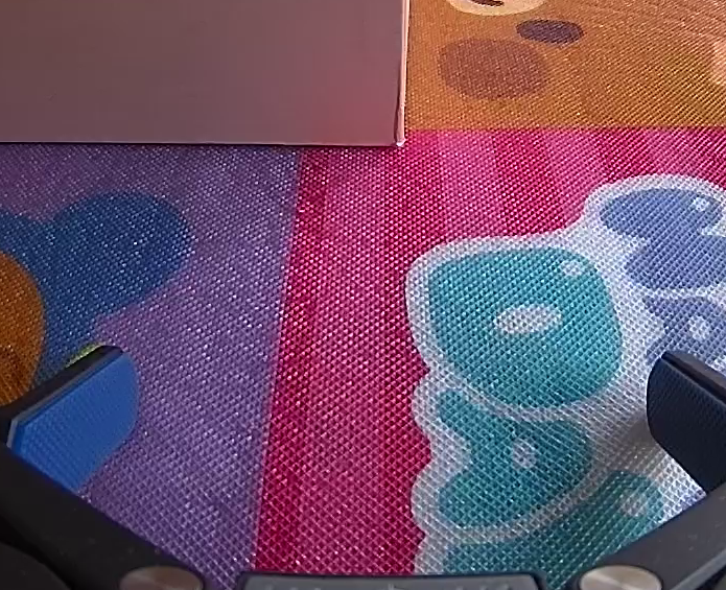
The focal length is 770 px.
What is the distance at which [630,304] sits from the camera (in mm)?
169

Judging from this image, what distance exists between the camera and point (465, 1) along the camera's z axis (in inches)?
10.63

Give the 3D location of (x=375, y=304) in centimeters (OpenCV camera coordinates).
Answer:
(0.3, 0.2, 17.3)

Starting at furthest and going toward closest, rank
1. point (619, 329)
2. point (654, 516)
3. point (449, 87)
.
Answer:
point (449, 87)
point (619, 329)
point (654, 516)

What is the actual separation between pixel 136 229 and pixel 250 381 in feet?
0.189

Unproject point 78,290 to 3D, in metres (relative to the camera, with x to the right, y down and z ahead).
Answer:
(-0.067, 0.000, 0.177)

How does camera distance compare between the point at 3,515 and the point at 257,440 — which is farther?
the point at 257,440

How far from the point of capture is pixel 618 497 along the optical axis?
13.7cm

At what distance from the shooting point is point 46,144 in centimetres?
21.7

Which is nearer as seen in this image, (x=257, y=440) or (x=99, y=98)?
(x=257, y=440)

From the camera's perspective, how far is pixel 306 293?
0.577ft

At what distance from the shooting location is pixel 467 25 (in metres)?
0.258

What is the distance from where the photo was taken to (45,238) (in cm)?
19.0

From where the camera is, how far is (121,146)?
0.704 ft

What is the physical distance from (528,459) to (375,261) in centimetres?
6.2

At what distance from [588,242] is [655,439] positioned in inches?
2.35

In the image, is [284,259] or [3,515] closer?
[3,515]

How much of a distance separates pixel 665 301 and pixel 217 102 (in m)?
0.125

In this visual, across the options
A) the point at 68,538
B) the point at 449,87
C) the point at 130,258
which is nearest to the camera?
the point at 68,538

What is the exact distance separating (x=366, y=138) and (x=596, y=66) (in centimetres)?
8.7

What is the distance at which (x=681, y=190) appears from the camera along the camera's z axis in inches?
7.62

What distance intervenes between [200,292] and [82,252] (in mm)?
36

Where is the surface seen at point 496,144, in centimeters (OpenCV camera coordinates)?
(3.7, -4.1, 21.1)
